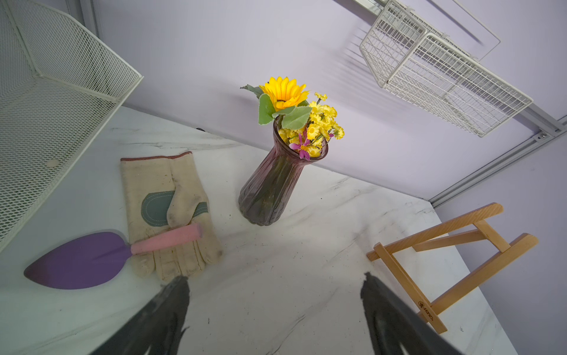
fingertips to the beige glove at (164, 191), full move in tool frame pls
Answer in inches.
8.7 inches to the left, then 4.4 inches down, then 10.5 inches forward

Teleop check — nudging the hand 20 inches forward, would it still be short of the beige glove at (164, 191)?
no

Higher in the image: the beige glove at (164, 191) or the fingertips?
the beige glove at (164, 191)

